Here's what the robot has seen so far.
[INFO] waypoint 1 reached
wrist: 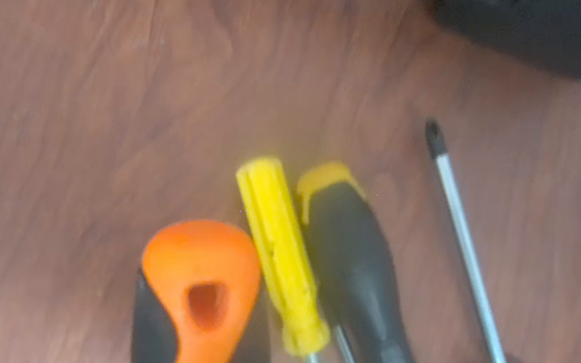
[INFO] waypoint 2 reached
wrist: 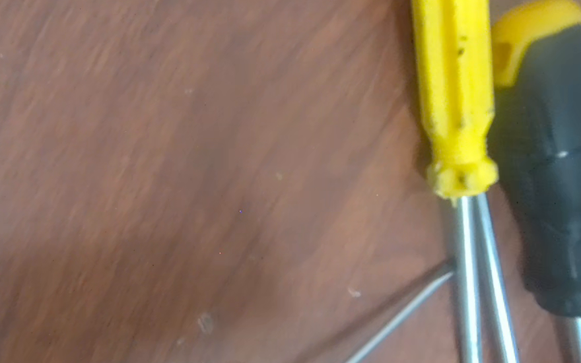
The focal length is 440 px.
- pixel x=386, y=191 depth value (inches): 5
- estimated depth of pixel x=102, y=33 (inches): 4
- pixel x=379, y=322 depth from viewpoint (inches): 6
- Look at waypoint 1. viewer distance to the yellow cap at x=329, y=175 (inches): 7
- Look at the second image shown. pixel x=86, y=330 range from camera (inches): 4
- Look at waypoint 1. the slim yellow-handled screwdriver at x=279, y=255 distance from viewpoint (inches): 6
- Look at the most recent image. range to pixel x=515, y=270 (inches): 6
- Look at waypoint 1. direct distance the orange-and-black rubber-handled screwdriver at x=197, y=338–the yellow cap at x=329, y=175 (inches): 4
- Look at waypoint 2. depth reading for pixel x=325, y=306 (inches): 5
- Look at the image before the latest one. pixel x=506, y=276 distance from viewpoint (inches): 8
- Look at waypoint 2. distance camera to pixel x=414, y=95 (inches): 5
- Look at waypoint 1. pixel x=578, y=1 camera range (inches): 6
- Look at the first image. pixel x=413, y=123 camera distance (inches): 8
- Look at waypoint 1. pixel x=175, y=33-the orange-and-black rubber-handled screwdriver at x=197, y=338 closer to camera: orange-and-black rubber-handled screwdriver at x=197, y=338
